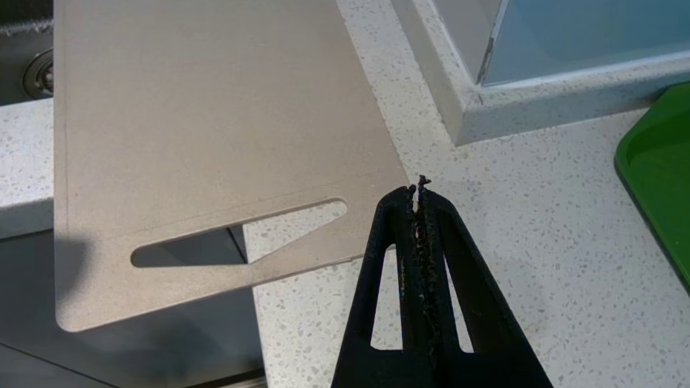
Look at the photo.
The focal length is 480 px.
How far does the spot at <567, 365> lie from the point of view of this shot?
279 mm

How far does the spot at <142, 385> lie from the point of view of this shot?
940 mm

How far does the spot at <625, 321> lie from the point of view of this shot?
293 mm

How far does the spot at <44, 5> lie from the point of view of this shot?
803 mm

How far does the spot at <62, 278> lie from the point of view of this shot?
322 mm

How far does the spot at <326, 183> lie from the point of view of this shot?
352 mm

